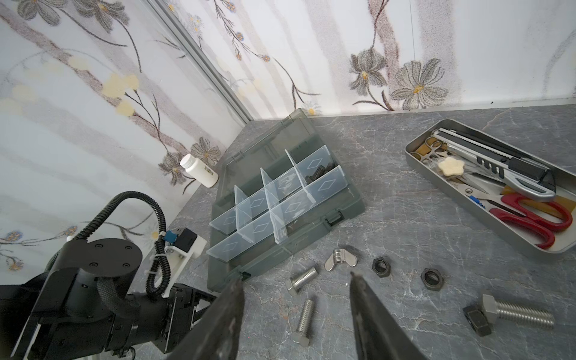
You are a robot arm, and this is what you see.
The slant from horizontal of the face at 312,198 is 90 deg.
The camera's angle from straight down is 50 deg.
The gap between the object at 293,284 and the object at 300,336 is 0.02 metres.
